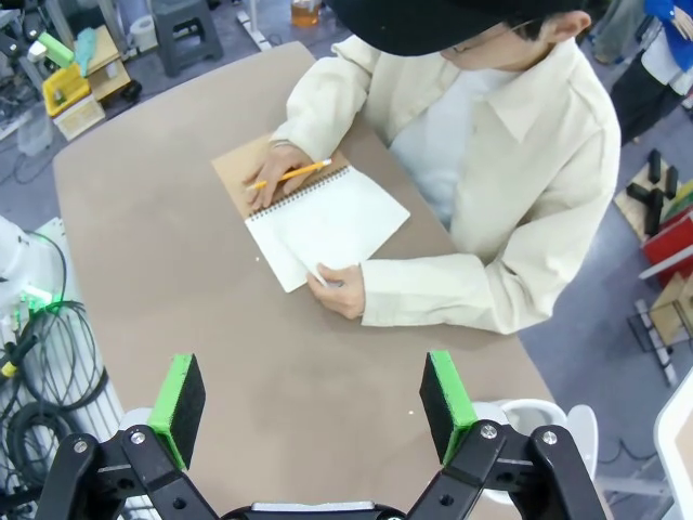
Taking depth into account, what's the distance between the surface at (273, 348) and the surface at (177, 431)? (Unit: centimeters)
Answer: ~46.2 cm
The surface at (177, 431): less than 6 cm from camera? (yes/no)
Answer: No
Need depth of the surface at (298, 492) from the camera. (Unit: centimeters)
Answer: ~49.1 cm
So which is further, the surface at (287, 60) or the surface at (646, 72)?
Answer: The surface at (646, 72)
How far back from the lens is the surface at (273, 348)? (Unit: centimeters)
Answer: ~55.7 cm
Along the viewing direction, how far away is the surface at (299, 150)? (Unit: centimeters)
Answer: ~61.1 cm
